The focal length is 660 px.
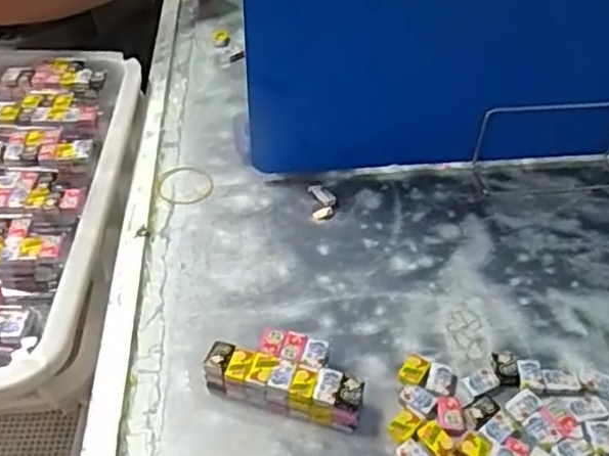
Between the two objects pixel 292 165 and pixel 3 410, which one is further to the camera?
pixel 292 165

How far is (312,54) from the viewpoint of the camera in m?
0.650

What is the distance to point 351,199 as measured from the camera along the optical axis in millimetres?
666

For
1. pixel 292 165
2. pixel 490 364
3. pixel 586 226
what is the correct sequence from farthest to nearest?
1. pixel 292 165
2. pixel 586 226
3. pixel 490 364

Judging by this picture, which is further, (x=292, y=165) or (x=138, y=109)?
(x=138, y=109)

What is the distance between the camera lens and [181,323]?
0.558 meters

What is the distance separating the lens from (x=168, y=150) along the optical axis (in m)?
0.731

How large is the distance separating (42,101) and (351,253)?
15.77 inches

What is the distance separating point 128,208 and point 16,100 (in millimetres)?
216

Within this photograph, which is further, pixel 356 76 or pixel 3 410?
pixel 356 76

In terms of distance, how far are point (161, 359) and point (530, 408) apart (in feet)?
0.948

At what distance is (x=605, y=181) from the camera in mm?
695

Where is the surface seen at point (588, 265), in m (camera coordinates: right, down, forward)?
(0.261, 0.034, 0.606)

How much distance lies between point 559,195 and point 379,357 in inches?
11.12

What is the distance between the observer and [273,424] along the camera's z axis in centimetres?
48.9

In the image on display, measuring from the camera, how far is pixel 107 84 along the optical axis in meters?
0.794

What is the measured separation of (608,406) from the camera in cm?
49.2

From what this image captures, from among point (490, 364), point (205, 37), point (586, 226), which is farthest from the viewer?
point (205, 37)

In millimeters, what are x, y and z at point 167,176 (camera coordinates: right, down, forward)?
(-146, -55, 695)

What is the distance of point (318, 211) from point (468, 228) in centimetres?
14.7

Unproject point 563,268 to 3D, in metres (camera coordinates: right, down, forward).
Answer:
(0.237, 0.037, 0.602)

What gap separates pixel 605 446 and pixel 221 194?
16.17 inches

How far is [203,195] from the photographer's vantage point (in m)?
0.671
